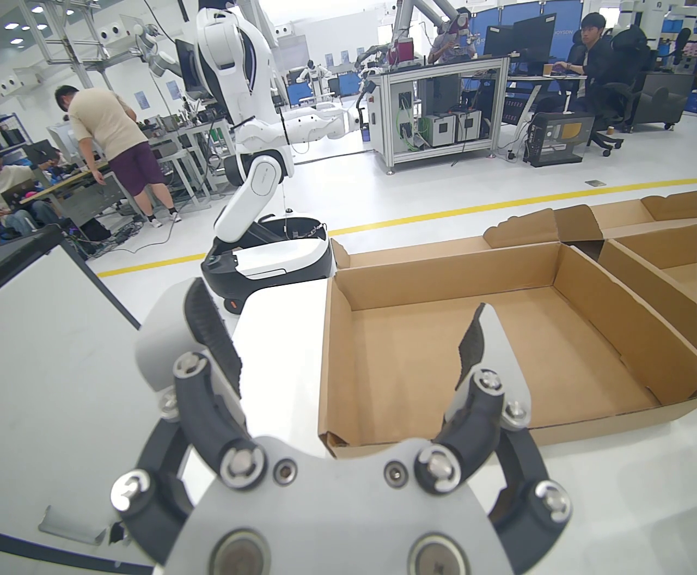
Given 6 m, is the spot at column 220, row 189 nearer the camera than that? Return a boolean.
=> True
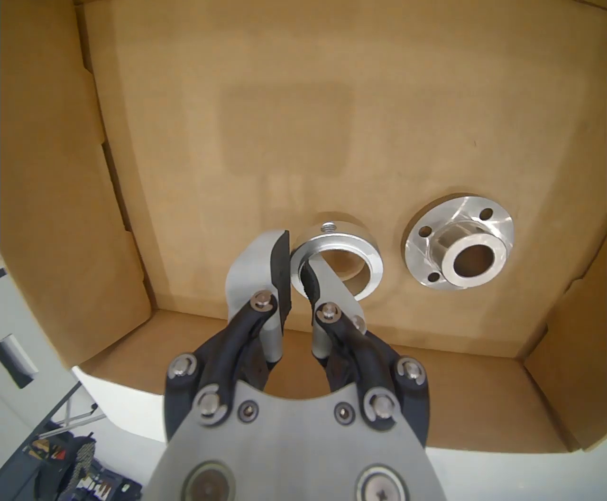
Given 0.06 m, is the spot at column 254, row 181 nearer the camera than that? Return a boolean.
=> False
